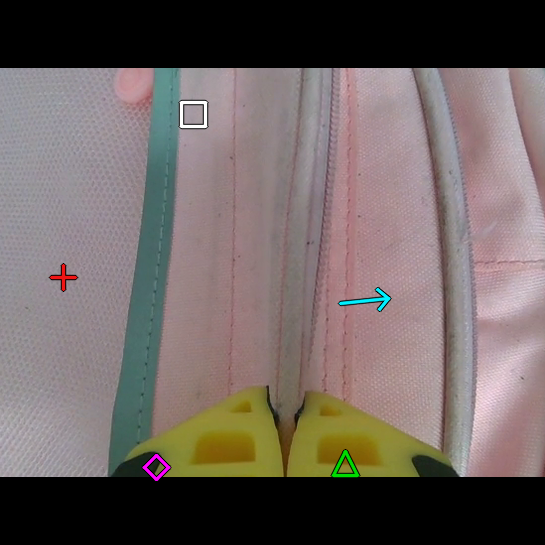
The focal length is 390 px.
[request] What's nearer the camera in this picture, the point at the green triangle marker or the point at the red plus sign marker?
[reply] the point at the green triangle marker
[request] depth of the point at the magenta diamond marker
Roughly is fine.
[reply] 61 millimeters
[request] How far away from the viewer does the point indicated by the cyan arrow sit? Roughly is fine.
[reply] 117 millimeters
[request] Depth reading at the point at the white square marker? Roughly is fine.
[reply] 124 millimeters
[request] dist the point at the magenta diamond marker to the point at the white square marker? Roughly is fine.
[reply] 102 millimeters
